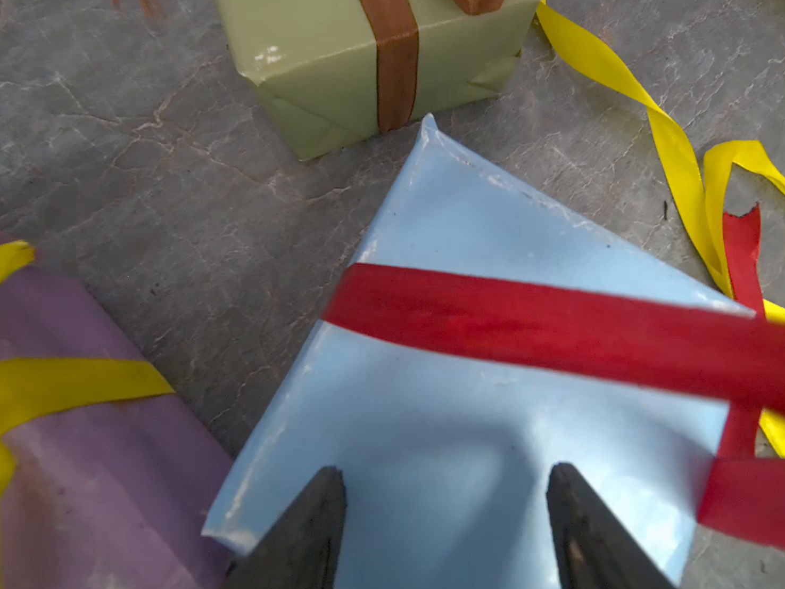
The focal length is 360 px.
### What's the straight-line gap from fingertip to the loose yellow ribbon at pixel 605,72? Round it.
23 cm

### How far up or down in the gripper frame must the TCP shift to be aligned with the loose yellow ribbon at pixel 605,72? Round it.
10 cm up

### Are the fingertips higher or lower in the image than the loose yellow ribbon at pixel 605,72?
lower

